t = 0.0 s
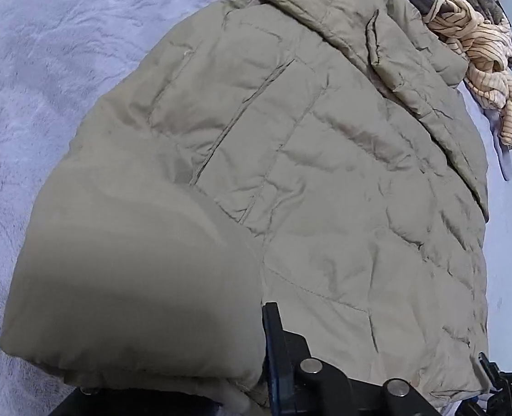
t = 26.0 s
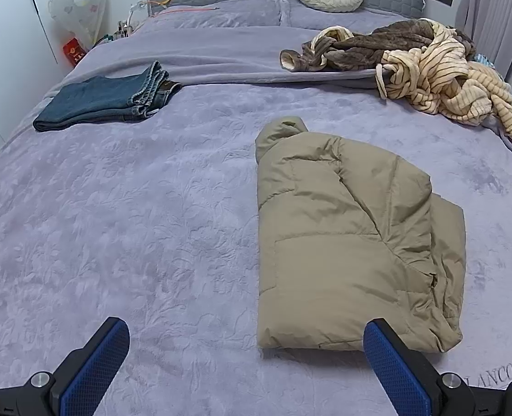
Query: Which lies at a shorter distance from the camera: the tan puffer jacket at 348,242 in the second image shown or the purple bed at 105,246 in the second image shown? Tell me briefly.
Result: Should be the tan puffer jacket.
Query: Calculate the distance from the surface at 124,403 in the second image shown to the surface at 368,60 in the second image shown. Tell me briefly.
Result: 871 millimeters or so.
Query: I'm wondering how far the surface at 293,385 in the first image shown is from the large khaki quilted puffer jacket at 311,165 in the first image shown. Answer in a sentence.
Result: It comes to 154 millimeters.
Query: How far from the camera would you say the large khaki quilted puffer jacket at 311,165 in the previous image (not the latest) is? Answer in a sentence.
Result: The camera is 197 millimeters from the large khaki quilted puffer jacket at 311,165 in the previous image (not the latest).
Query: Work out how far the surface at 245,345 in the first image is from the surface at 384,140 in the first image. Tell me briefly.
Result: About 223 millimeters, straight-line.
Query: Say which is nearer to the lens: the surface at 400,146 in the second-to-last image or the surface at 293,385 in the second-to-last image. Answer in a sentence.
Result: I'd say the surface at 293,385 in the second-to-last image.
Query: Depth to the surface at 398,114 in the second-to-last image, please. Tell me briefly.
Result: Around 281 millimeters.
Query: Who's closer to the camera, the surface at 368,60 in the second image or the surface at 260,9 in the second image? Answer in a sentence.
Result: The surface at 368,60 in the second image is nearer.
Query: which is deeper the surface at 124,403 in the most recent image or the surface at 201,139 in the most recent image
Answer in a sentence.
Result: The surface at 201,139 in the most recent image, it's more distant.
